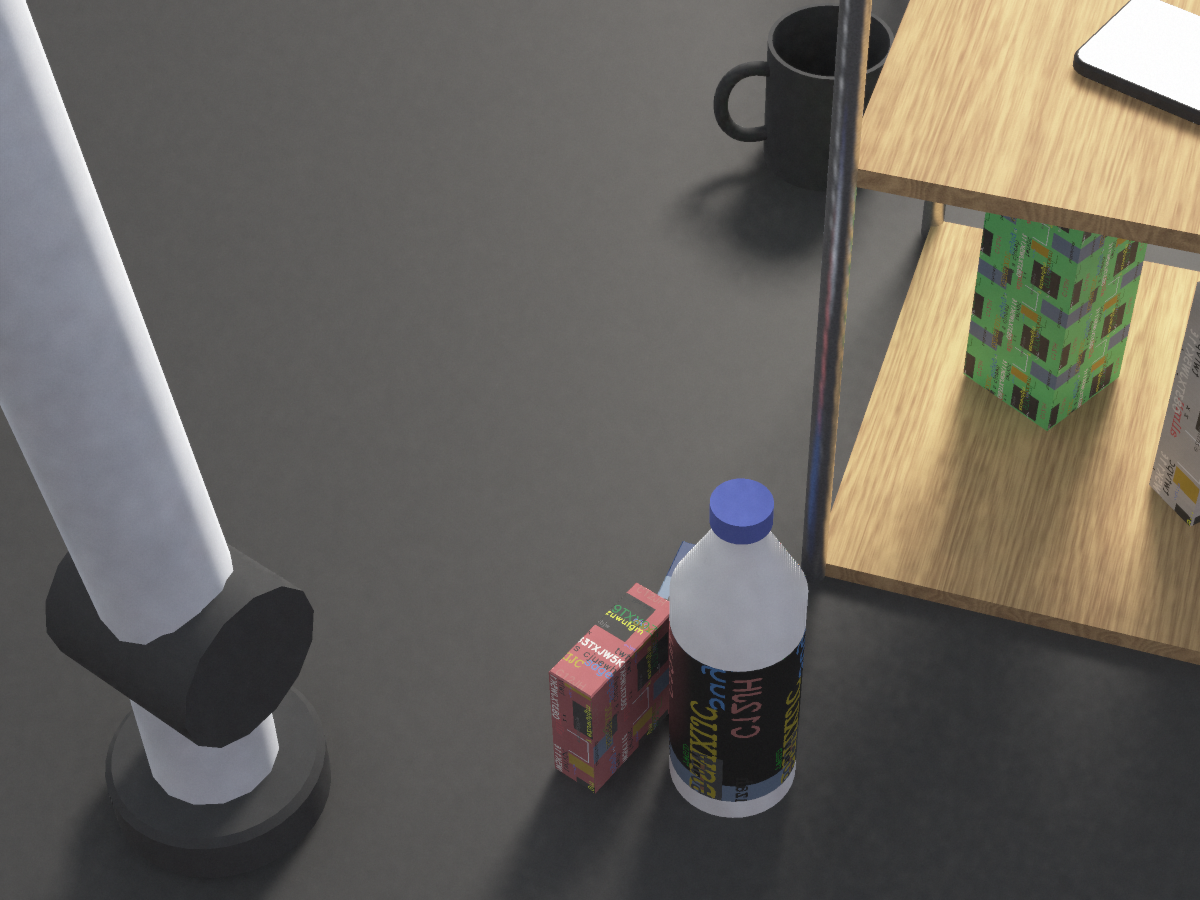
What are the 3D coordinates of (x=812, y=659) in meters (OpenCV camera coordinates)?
(0.119, 0.117, 1.226)

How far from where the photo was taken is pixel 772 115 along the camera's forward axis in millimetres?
1482

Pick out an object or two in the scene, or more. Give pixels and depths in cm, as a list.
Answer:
- bottle (736, 659): 105.6 cm

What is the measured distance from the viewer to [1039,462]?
1.308m

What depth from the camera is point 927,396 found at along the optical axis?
134.8cm

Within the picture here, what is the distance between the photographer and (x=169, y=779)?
1119 millimetres

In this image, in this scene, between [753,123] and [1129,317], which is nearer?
[1129,317]

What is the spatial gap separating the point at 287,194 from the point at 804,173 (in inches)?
14.00

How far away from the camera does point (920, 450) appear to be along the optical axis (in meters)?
1.317

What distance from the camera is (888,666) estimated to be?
1.221m

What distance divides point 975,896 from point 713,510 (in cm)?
26.3

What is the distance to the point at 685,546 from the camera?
49.22 inches

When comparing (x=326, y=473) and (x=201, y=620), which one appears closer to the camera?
(x=201, y=620)

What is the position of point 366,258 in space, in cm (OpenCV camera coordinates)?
(-15.6, -12.8, 146.3)

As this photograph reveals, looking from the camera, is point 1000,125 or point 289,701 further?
point 289,701

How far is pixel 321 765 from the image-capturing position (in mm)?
1146

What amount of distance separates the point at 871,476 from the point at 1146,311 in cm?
23.2

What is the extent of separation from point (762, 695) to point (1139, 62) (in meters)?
0.364
